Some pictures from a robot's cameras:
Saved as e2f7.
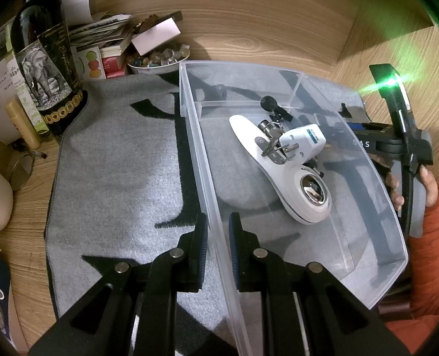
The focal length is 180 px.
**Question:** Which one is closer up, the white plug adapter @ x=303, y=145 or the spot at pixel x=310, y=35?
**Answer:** The white plug adapter @ x=303, y=145.

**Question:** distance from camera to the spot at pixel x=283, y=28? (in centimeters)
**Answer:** Around 26.8cm.

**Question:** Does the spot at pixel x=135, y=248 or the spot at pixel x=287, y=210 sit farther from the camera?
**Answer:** The spot at pixel x=287, y=210.

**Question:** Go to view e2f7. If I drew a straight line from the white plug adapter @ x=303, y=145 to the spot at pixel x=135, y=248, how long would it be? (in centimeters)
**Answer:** Around 17.4cm.

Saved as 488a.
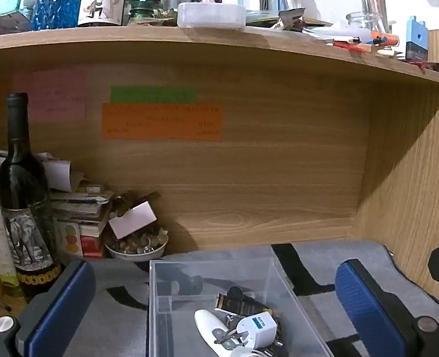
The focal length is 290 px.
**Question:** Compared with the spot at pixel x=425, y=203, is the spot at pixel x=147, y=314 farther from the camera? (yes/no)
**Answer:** No.

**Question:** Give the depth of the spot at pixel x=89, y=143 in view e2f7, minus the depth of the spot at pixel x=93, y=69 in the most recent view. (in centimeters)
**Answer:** -25.4cm.

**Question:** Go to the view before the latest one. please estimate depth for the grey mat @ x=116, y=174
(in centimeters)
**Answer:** Around 16.1cm.

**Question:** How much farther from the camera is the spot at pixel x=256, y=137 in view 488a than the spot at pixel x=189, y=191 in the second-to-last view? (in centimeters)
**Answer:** 34.9cm.

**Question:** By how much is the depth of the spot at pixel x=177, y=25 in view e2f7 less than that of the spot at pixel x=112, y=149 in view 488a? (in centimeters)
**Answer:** 23.9cm.

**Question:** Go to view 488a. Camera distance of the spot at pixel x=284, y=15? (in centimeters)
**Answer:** Around 24.7cm.

